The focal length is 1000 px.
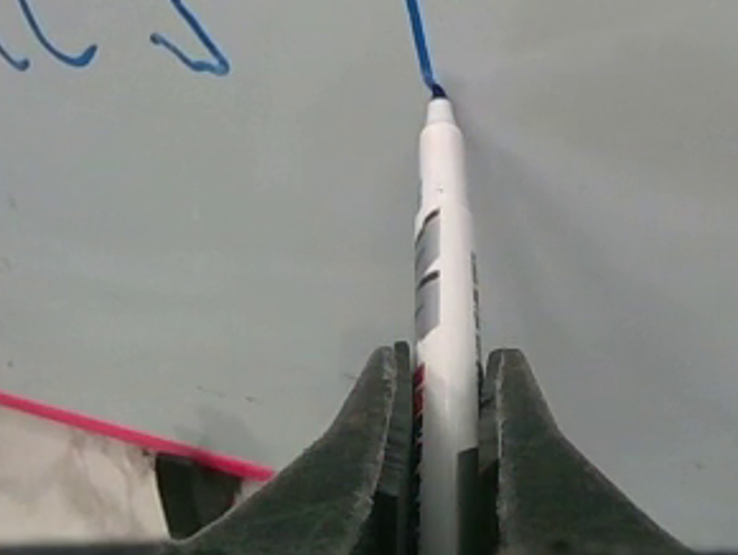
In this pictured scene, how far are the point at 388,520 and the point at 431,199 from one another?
81 millimetres

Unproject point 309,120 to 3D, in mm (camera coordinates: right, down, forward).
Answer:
(-12, -32, 207)

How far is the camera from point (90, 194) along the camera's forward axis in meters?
0.259

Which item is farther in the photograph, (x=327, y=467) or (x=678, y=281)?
(x=678, y=281)

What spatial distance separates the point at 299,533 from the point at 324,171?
0.135 metres

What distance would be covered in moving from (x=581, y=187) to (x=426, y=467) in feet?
0.266

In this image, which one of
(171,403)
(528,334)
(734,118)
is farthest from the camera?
(171,403)

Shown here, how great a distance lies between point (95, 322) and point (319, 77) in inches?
5.13

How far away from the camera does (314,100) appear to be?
20.3 centimetres

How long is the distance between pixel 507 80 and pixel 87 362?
0.603ft

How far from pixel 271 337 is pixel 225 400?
0.039 meters

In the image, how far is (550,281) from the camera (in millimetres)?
202

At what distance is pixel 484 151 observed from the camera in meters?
0.189

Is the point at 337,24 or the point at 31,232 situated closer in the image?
the point at 337,24

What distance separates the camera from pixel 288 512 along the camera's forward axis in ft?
0.299

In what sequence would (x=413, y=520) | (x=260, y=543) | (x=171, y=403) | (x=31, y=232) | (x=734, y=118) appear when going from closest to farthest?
(x=260, y=543) < (x=413, y=520) < (x=734, y=118) < (x=31, y=232) < (x=171, y=403)

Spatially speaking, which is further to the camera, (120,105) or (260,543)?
(120,105)

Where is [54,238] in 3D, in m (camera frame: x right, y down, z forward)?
(-0.083, -0.011, 0.278)

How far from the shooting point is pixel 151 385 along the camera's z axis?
305mm

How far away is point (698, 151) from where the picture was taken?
0.166 m

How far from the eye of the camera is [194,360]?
11.25 inches

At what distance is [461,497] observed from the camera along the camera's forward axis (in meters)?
0.115

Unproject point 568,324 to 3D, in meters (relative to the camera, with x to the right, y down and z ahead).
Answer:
(0.042, 0.010, 0.206)
